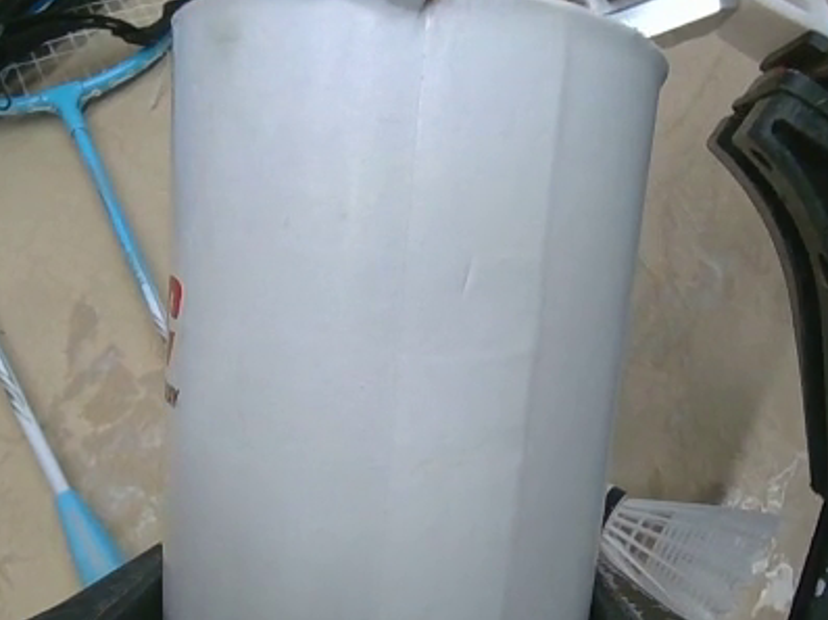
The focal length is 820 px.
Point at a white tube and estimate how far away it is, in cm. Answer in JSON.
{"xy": [416, 159], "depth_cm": 8.2}
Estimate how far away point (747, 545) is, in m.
0.335
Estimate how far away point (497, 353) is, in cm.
8.8
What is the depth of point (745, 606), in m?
0.327
